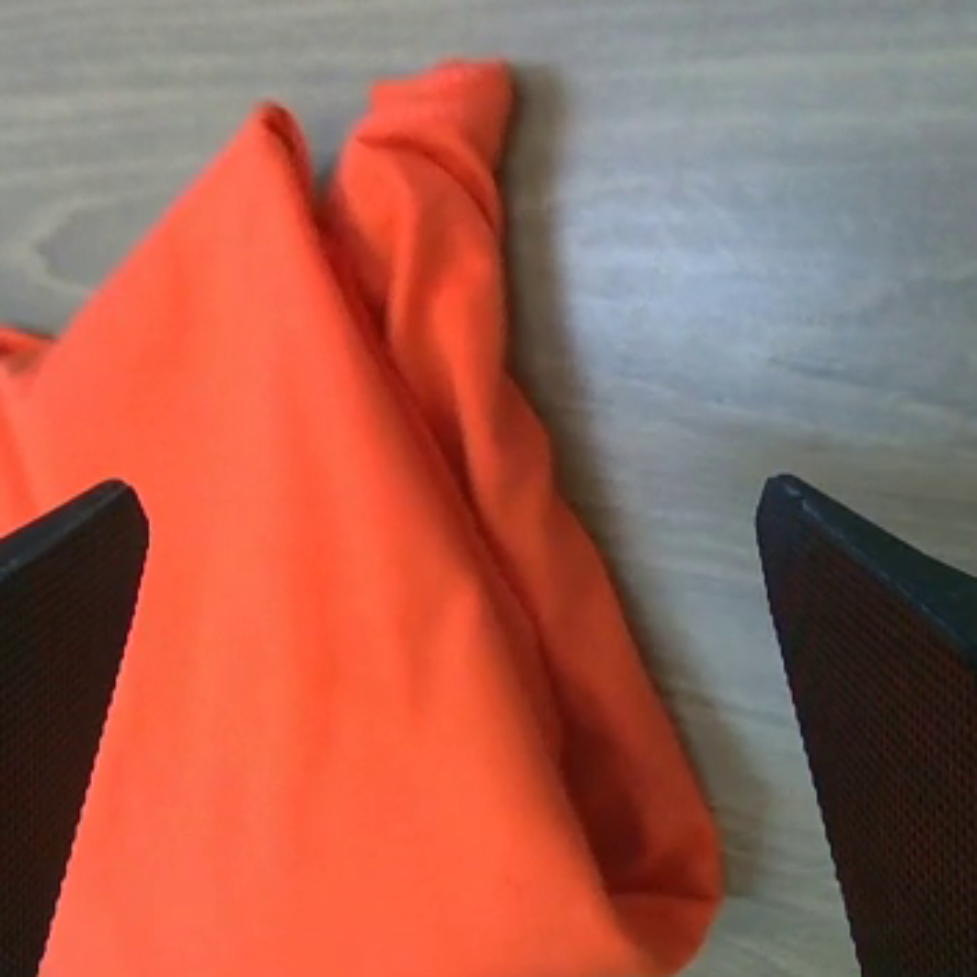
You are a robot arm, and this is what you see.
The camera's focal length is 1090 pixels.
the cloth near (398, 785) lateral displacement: Left 1.3 cm.
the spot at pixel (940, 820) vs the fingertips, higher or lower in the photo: Lower.
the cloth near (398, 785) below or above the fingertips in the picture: Below.
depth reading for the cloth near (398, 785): 22.8 cm.
